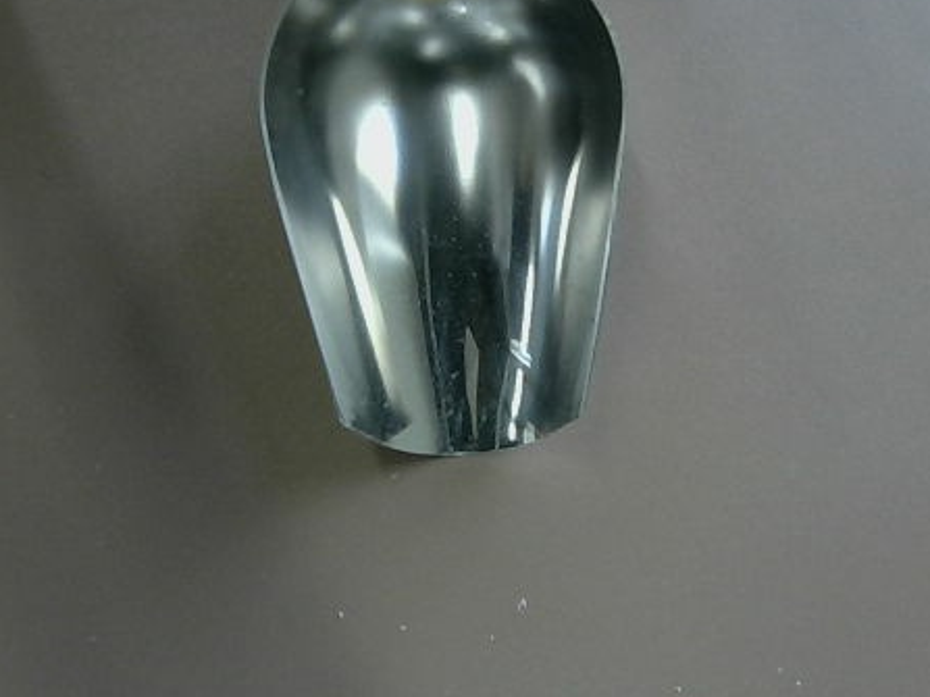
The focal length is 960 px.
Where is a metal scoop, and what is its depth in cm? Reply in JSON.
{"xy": [446, 94], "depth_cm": 25.7}
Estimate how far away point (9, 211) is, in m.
0.288
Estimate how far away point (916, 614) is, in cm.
29.6
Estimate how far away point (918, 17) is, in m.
0.308
